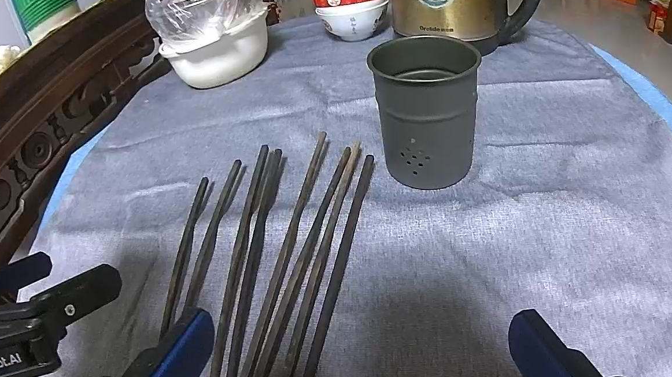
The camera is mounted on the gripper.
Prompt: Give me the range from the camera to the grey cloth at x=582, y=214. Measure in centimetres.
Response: Approx. 24 cm.

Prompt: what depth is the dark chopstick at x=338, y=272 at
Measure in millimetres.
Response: Approx. 245 mm.

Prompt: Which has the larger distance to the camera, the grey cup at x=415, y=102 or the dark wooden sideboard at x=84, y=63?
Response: The dark wooden sideboard.

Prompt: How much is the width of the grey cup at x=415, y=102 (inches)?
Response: Approx. 3 in.

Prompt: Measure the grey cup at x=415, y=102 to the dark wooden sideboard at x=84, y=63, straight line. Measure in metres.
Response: Approx. 0.58 m.

